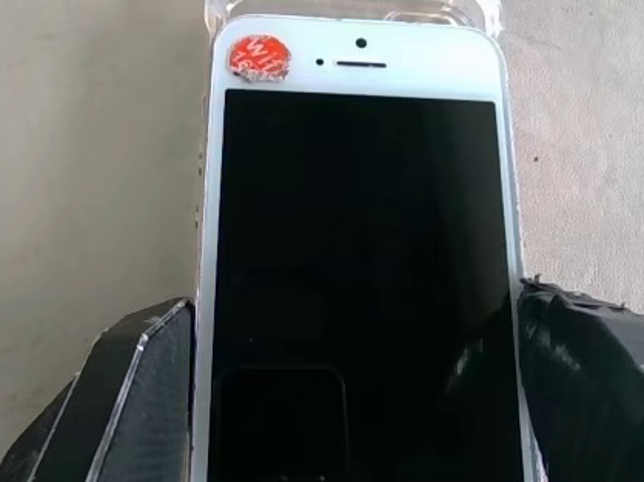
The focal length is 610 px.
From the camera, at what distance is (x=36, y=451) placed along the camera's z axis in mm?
61

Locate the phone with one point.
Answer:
(358, 342)

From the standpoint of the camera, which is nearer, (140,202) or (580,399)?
(580,399)

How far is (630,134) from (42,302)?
4.86 inches

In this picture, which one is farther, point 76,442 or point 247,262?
point 247,262

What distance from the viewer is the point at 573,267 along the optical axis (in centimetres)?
12.2

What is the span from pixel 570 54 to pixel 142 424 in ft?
0.391

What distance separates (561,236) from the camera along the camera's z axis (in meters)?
0.124

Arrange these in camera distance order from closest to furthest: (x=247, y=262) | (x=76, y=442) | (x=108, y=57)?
(x=76, y=442) < (x=247, y=262) < (x=108, y=57)

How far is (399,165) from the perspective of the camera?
108 mm

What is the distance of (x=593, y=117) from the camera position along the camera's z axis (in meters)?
0.133

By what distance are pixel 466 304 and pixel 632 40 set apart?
82 millimetres

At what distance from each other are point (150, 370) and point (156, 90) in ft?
0.219

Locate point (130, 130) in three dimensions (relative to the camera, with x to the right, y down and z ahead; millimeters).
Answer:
(-38, -22, 118)

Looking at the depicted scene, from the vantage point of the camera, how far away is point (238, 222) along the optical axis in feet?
0.331

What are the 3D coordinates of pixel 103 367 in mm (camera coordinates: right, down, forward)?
(-26, 15, 71)

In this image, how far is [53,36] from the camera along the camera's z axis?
12.2 centimetres

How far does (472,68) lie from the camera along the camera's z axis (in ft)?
0.382
